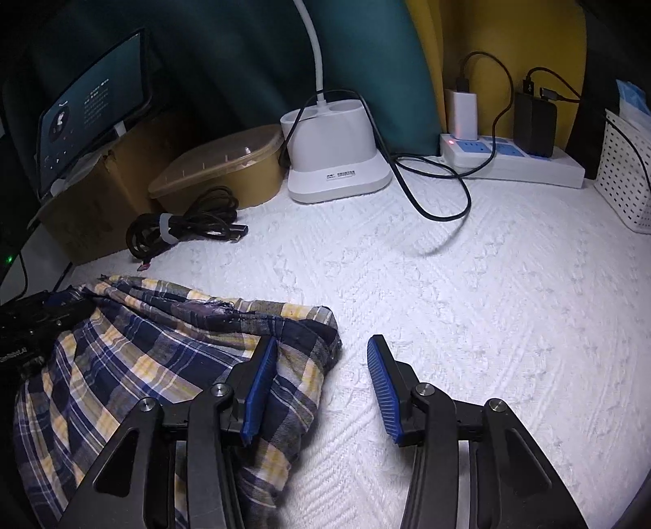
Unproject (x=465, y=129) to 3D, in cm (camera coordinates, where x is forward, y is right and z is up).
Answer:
(20.3, 15.2, 16.1)

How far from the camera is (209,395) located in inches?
2.79

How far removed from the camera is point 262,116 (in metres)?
0.25

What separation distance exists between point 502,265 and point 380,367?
11.4 centimetres

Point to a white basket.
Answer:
(627, 183)

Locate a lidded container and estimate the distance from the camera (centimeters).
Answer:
(228, 171), 20.6 centimeters

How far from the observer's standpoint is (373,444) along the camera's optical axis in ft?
0.31

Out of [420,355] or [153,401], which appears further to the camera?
[420,355]

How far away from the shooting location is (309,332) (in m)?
0.11

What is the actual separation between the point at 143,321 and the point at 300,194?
0.17 m

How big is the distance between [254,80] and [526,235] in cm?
30.5

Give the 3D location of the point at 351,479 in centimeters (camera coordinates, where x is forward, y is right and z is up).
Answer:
(8.5, 1.2, -8.9)

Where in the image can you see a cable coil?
(183, 232)

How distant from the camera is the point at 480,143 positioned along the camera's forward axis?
7.92 inches

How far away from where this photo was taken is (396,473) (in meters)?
0.08

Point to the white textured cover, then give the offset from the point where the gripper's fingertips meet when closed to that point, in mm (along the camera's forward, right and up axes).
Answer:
(468, 326), offset (-10, 77, 11)

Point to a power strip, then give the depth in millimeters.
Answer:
(509, 159), 179 millimeters

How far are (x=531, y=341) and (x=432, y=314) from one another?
64 mm

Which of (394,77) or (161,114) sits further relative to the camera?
(161,114)

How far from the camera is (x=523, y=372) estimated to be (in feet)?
0.30

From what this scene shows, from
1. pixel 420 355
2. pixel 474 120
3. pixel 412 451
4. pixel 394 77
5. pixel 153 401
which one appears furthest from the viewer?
pixel 474 120

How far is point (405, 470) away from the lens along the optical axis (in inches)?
3.21
